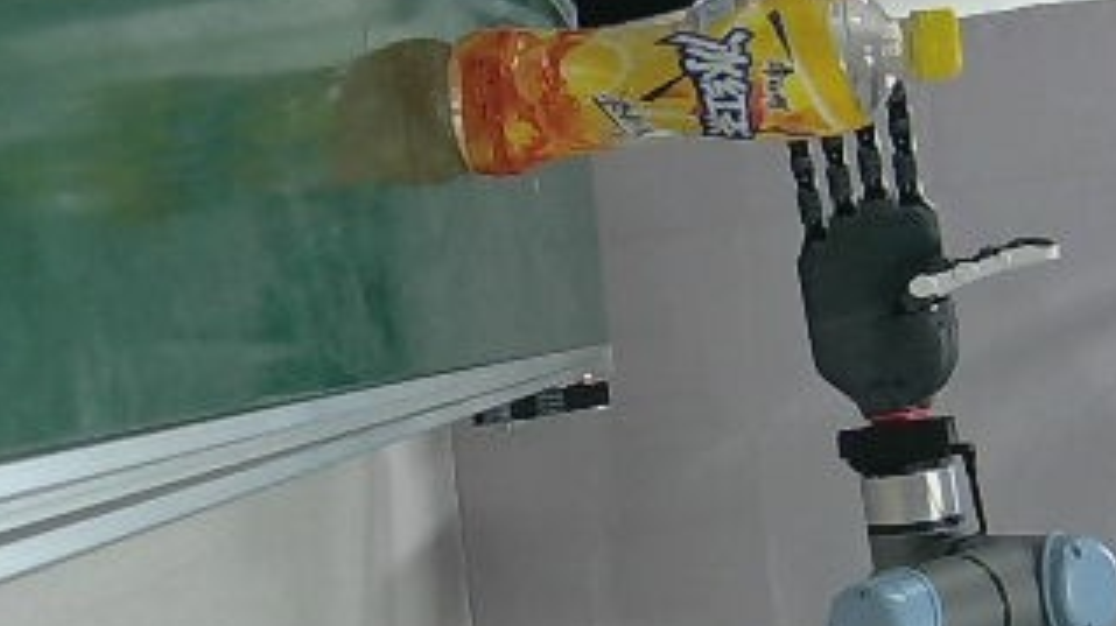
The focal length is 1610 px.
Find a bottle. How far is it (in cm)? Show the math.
Position in the image: (802, 61)
Edge pixels: (696, 10), (714, 134)
Apparent size = sqrt((714 - 696)^2 + (134 - 10)^2) = 125 px
Actual size: about 5.8 cm
Depth = focal length * actual size / apparent size = 1610 * 5.8 / 125 = 74.7 cm
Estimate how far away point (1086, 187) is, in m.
1.50
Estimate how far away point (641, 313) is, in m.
1.57
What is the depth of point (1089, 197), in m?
1.50
